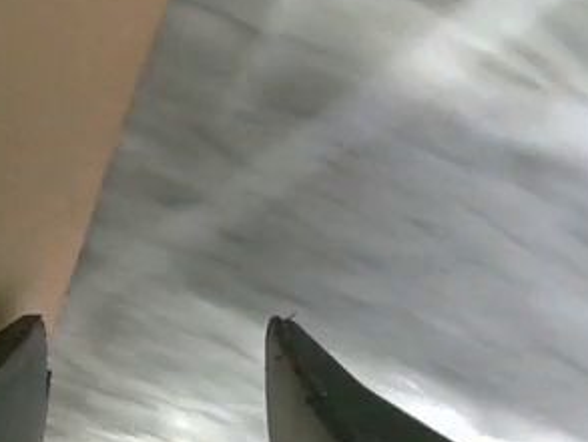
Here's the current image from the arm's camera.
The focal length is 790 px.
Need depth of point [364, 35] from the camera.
5.0 in
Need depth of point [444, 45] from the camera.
4.9 in
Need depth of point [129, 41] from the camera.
5.1 in
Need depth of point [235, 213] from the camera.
5.9 in
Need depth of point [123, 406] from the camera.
7.4 in
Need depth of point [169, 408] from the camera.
7.2 in
